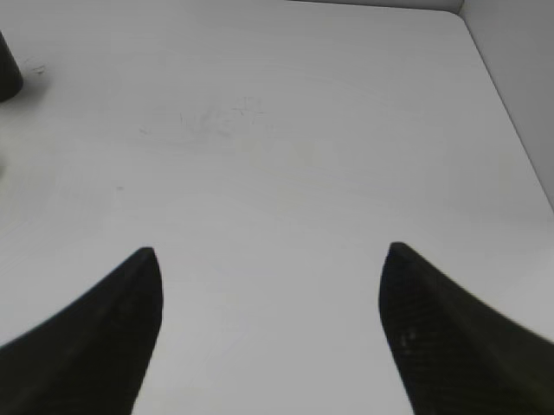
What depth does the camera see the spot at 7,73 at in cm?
approx. 44.1 centimetres
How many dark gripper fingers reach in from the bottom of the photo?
There are two dark gripper fingers.
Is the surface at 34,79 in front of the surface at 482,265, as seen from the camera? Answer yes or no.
no
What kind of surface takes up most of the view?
It is a smooth, pale grey or white surface, like a tabletop.
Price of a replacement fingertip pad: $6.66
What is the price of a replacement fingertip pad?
$6.66
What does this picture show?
It shows a mostly empty pale surface with two dark, blurry gripper fingers at the bottom and part of a black object at the upper left edge.
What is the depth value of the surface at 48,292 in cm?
approx. 33.4 centimetres
